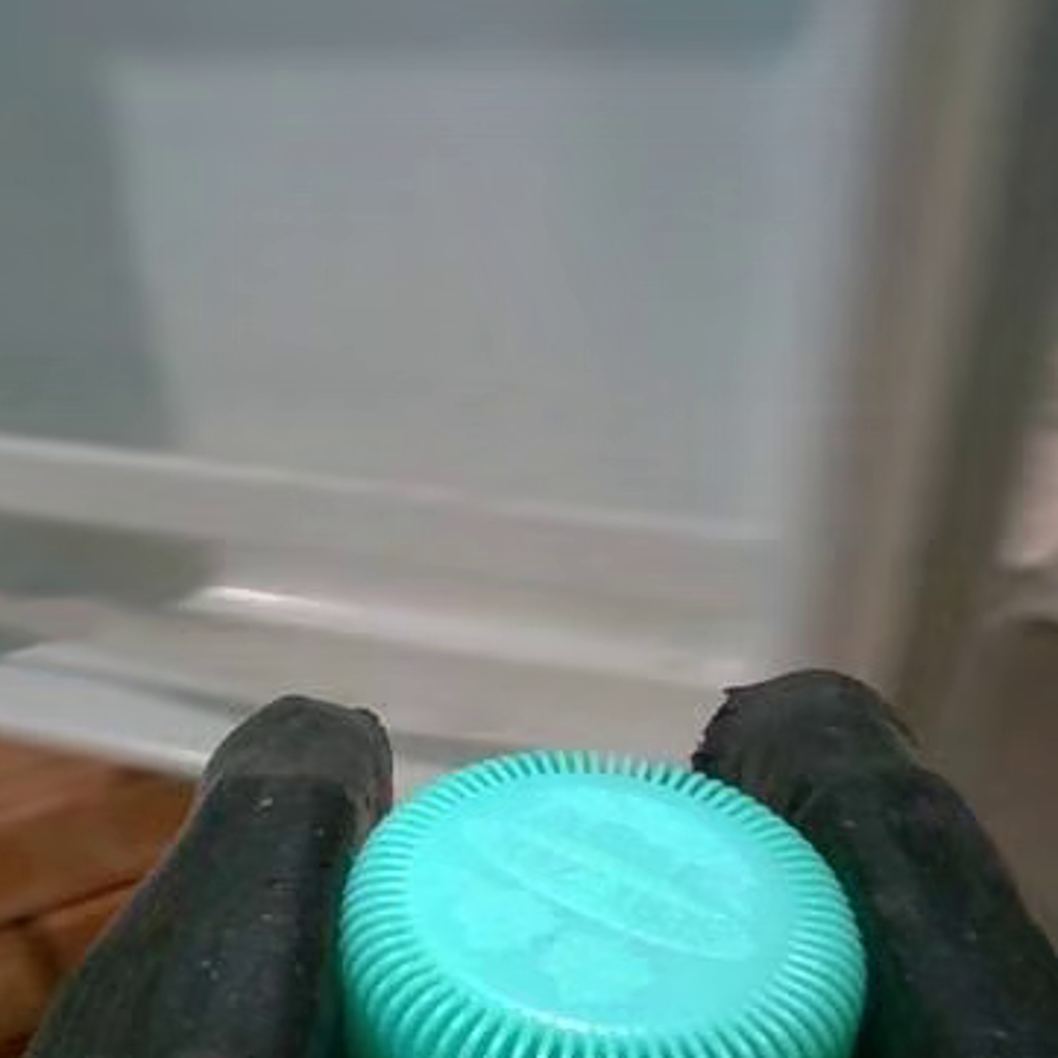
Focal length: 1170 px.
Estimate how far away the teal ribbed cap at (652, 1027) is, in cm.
6.3
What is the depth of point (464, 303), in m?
0.346
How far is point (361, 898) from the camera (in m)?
0.068
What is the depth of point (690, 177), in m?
0.296
